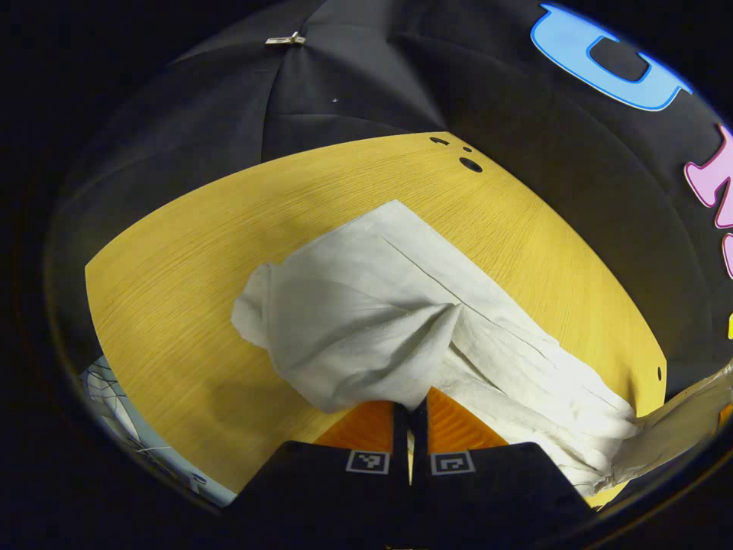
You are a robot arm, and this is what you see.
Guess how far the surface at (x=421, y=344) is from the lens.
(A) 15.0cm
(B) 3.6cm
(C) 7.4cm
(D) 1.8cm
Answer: A
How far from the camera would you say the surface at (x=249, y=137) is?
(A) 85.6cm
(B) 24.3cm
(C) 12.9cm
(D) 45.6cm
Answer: D
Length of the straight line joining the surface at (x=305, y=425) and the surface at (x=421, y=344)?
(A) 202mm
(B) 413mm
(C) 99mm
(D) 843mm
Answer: C
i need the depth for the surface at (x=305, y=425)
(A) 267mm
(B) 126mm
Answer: B
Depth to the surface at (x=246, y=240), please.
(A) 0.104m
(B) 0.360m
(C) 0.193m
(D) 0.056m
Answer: C
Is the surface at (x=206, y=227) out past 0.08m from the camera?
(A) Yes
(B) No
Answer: A
